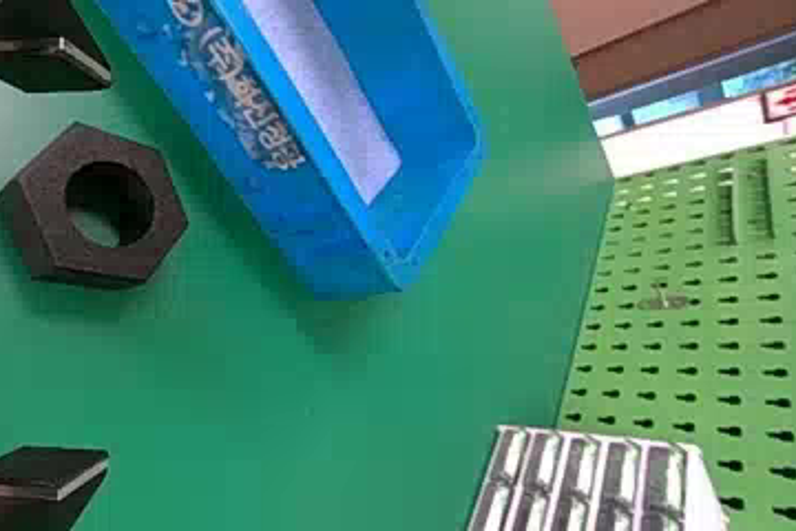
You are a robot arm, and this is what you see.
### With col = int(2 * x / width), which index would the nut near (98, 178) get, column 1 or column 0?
column 0

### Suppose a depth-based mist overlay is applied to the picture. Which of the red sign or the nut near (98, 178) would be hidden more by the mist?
the red sign

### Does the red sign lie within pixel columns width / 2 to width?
yes

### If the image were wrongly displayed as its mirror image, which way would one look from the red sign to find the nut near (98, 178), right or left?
right

